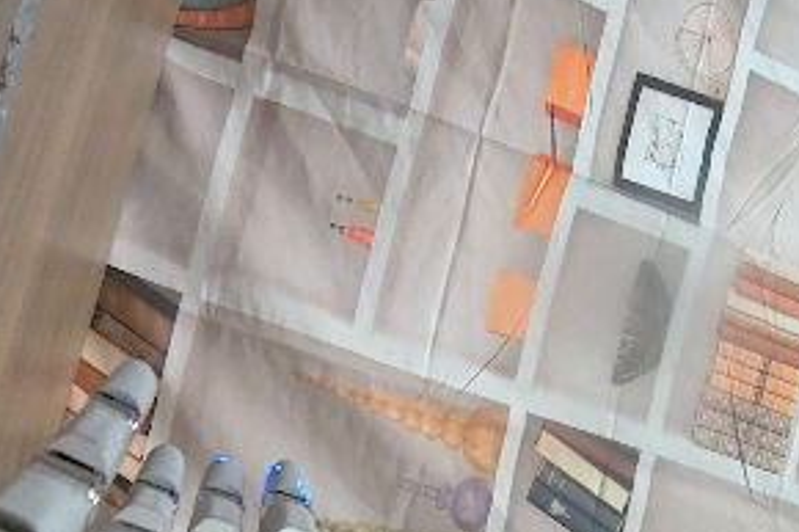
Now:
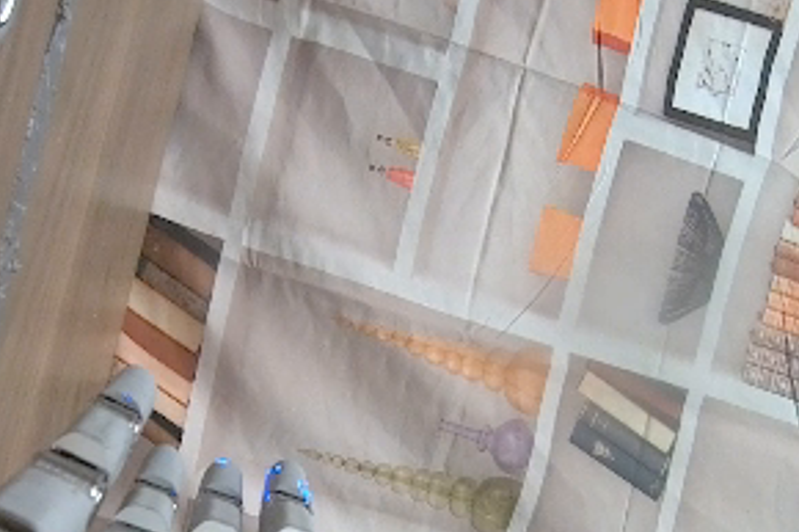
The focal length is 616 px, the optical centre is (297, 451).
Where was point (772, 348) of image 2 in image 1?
[720, 411]
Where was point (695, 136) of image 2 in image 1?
[645, 206]
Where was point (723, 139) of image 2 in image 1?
[670, 210]
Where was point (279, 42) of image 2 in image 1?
[241, 102]
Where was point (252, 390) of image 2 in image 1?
[208, 443]
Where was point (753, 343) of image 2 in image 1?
[702, 405]
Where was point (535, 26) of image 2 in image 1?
[491, 96]
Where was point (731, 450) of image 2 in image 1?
[683, 510]
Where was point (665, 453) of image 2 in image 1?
[619, 512]
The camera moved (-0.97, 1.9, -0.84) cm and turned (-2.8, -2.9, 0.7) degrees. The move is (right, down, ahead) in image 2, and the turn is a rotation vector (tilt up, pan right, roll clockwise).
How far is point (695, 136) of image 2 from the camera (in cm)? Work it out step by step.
In image 1: (645, 206)
Lens distortion: small, but non-square pixels can throw off triangulation
Depth ~ 55.5 cm
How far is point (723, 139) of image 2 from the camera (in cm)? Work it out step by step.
In image 1: (670, 210)
Lens distortion: small, but non-square pixels can throw off triangulation
Depth ~ 55.7 cm
